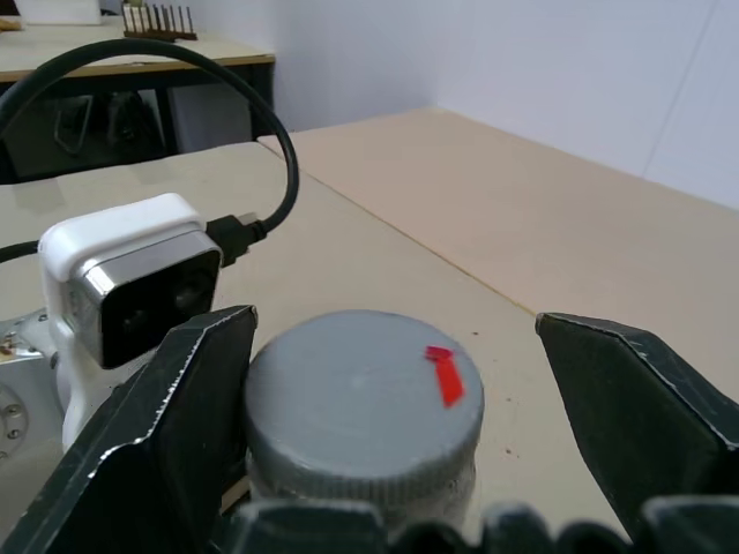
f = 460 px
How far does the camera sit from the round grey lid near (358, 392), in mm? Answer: Roughly 81 millimetres.
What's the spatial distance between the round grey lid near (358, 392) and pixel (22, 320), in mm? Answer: Straight line: 176 millimetres.
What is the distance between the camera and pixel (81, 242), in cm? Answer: Roughly 11.6 centimetres.
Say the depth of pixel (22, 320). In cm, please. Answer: Somewhere near 18.7 centimetres.
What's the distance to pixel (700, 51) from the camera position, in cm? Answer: About 54.9 centimetres from the camera.
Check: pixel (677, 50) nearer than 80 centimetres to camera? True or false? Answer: True
